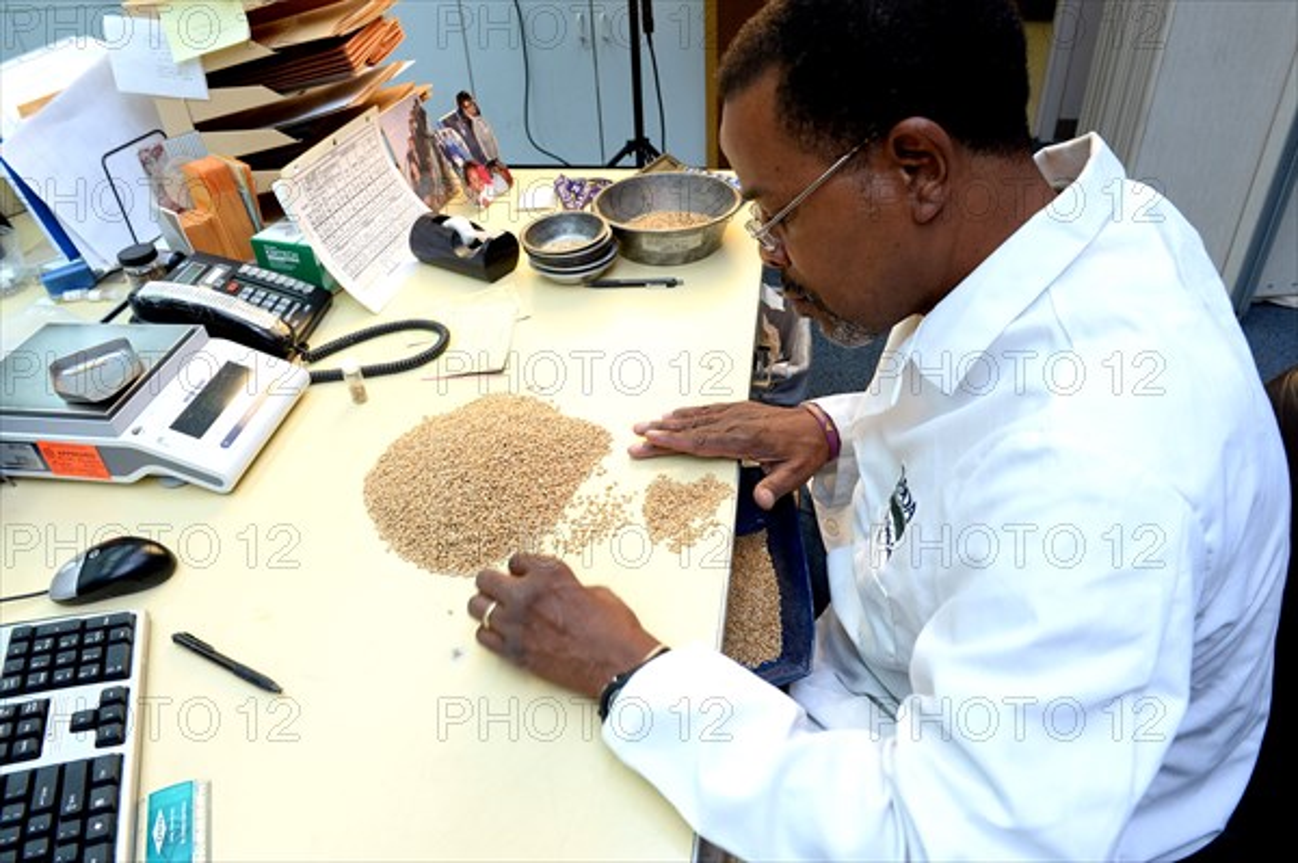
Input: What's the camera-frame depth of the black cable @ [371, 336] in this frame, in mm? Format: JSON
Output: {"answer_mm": 1321}
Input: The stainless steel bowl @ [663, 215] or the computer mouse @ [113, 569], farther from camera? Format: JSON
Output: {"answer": "stainless steel bowl"}
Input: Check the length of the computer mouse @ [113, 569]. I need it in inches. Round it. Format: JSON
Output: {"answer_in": 4}
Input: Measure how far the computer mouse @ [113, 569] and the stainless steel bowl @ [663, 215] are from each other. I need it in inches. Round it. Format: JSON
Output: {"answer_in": 34}
